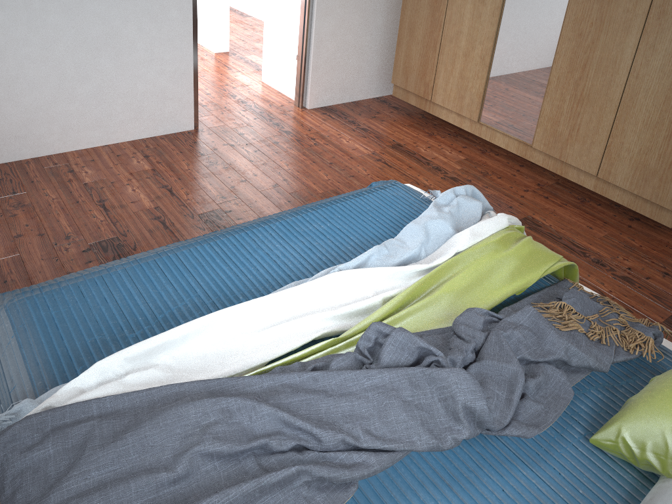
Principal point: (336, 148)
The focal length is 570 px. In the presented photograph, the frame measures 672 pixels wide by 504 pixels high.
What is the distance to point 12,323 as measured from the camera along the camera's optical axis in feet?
5.75

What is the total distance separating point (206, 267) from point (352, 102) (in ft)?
9.19

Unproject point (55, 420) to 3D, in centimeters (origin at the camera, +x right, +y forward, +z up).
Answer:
(-65, 132, -63)

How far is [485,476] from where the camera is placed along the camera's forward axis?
4.65 feet

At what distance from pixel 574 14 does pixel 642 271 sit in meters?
1.41

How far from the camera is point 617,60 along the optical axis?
3.04m

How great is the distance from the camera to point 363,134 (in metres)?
4.08

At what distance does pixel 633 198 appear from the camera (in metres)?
3.14

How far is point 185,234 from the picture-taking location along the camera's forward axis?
2.77 meters

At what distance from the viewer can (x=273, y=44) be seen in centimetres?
469

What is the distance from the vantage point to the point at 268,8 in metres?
4.64

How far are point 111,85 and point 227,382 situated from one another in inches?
96.7

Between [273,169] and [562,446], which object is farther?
[273,169]

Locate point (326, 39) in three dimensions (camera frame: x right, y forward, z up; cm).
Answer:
(-7, 429, 82)

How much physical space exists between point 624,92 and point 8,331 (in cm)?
297

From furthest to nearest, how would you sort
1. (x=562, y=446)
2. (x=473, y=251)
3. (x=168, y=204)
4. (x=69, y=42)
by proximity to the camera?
(x=69, y=42) > (x=168, y=204) > (x=473, y=251) > (x=562, y=446)

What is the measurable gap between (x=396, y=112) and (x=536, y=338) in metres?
2.96

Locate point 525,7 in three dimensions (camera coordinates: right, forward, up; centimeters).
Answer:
(114, 343, 84)

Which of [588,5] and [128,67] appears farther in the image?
[128,67]

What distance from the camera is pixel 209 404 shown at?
4.45 ft

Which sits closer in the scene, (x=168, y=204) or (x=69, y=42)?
(x=168, y=204)

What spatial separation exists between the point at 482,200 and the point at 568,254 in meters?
0.65

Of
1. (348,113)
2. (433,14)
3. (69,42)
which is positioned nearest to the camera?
(69,42)
